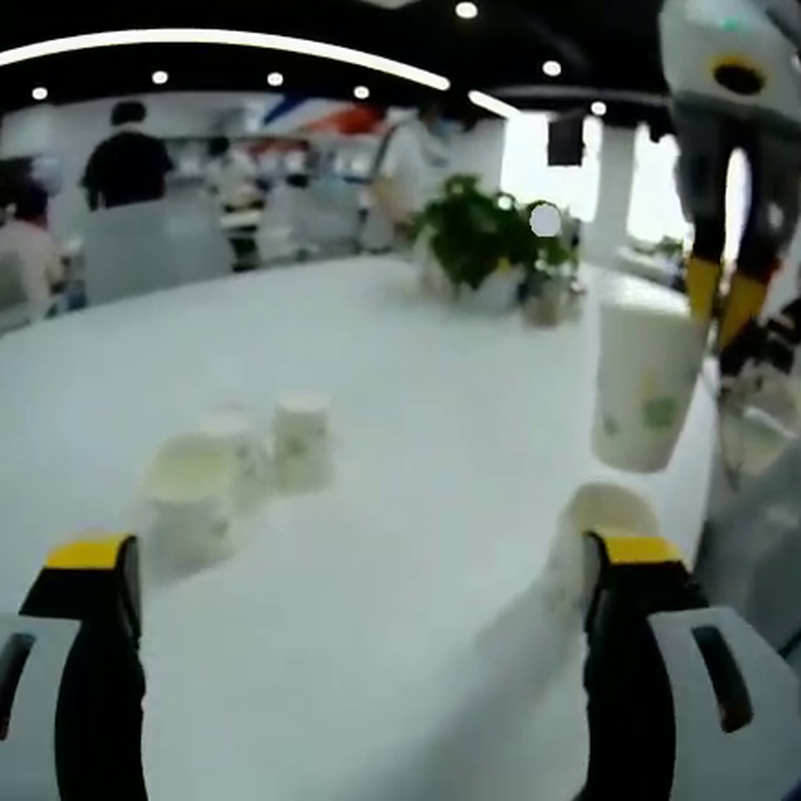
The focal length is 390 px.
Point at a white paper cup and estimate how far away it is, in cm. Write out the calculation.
Pixel: (301, 466)
Edge pixels: (274, 443), (329, 443)
Apparent size = 329 - 274 = 55 px
Real size ≈ 4.9 cm
Distance = focal length · real size / apparent size = 390 · 4.9 / 55 = 34.7 cm
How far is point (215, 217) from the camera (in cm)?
106.5
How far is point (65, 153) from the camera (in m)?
3.062
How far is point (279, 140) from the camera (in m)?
4.545
